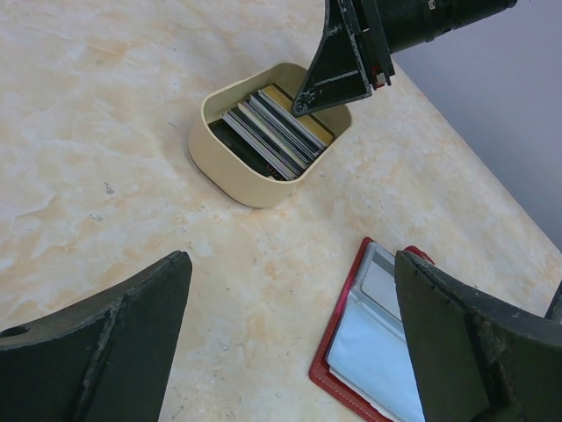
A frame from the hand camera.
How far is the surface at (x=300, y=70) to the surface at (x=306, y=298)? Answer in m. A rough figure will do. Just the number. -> 0.25
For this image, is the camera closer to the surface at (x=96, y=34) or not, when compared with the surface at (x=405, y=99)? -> yep
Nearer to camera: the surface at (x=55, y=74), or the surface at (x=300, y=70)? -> surface at (x=55, y=74)
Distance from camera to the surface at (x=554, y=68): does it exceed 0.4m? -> yep
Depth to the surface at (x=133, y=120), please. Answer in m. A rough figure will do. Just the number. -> 0.31
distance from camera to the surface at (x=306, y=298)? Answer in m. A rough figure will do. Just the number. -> 0.30
